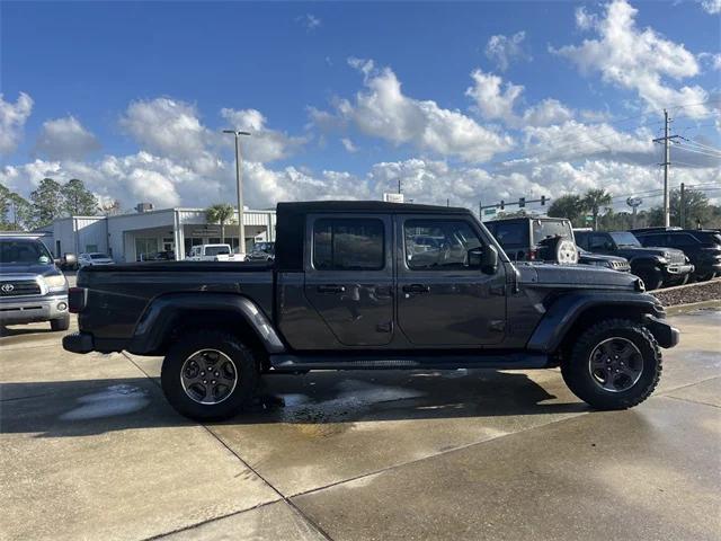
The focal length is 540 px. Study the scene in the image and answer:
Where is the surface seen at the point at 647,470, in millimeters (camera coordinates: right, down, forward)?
(1960, 1367, 3666)

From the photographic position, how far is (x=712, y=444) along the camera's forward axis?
4.09 m

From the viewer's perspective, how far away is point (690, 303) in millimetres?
11594

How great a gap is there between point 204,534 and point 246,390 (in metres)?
1.82

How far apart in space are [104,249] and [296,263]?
56028mm

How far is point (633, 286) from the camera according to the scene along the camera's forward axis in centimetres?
501

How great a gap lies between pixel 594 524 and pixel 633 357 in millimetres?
2372

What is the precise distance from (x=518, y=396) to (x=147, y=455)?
3511 mm

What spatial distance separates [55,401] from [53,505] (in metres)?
2.53

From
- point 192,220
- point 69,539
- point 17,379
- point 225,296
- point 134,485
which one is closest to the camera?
point 69,539

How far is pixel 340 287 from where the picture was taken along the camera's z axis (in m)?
4.69

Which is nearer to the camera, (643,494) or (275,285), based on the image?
(643,494)

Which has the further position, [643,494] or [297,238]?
[297,238]

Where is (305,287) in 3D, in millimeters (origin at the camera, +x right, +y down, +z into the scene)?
(-478, 153, 4688)

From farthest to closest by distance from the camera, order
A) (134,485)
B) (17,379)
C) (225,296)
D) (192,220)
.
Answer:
(192,220) → (17,379) → (225,296) → (134,485)

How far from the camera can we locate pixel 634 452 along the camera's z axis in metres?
3.98

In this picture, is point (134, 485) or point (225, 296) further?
point (225, 296)

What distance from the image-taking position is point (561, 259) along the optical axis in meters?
10.1

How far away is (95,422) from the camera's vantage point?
4832mm

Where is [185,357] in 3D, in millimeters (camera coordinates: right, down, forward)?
(-1533, 764, 4691)

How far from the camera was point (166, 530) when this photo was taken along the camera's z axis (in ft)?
9.84

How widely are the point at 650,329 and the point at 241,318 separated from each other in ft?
12.6

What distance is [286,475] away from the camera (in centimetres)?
368
